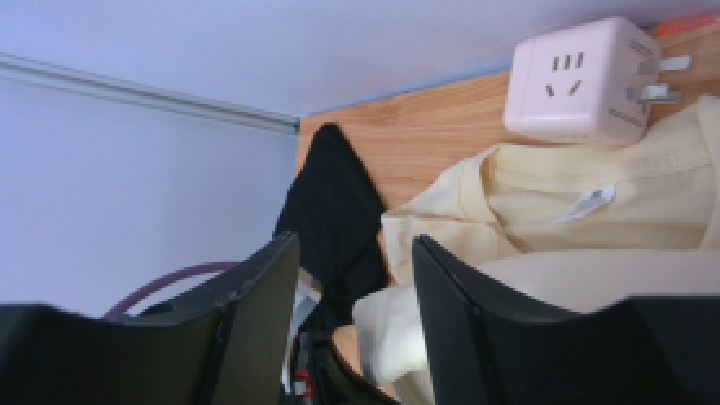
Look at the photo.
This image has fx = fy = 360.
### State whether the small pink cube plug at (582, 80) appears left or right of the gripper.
right

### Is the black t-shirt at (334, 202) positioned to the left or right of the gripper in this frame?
left

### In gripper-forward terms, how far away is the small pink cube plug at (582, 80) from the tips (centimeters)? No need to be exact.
approximately 8 cm

